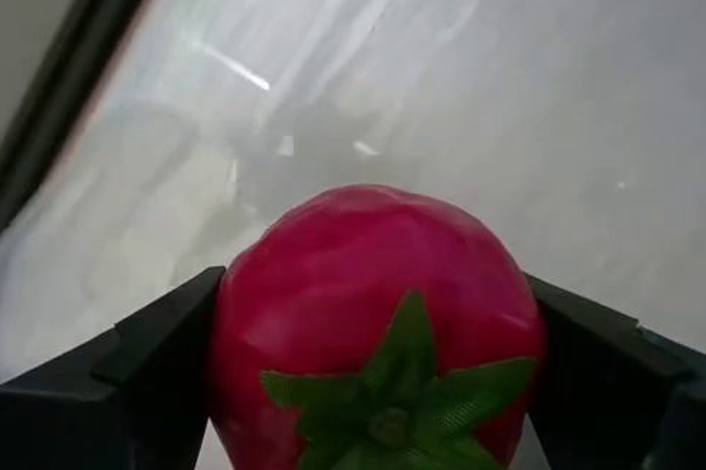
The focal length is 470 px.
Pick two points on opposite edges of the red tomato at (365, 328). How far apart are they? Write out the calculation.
Real size ≈ 5.5 cm
Edges: (214, 328), (543, 328)
Apparent size = 543 - 214 = 329 px
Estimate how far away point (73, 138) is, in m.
0.241
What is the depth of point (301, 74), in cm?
23.6
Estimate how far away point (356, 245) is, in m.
0.073
